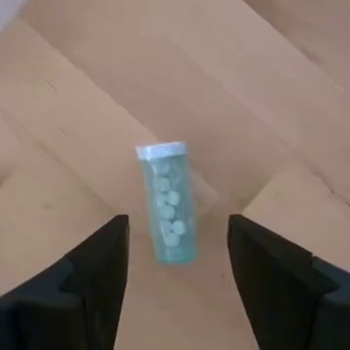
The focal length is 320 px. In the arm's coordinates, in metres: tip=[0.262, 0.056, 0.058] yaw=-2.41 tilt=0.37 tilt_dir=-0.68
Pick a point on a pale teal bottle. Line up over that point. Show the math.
Pale teal bottle: at (166, 198)
Going straight down, the gripper lands at: (182, 211)
Offset right in the picture: about -0.007 m
Offset up in the picture: about 0.007 m
Picture right, in the arm's axes = (cos(yaw), sin(yaw)) = (cos(-2.41), sin(-2.41)) = (-0.744, -0.668)
Picture up, in the arm's axes = (-sin(yaw), cos(yaw)) = (0.668, -0.744)
Move = offset right * picture right + offset up * picture up = -0.007 * (-0.744, -0.668) + 0.007 * (0.668, -0.744) = (0.010, -0.001) m
Goal = tip + move = (0.262, 0.056) + (0.010, -0.001) = (0.272, 0.055) m
Length of the move = sqrt(0.010^2 + (-0.001)^2) = 0.010 m
Lined up to begin with (within 0.02 m)? 0.010 < 0.02, so yes
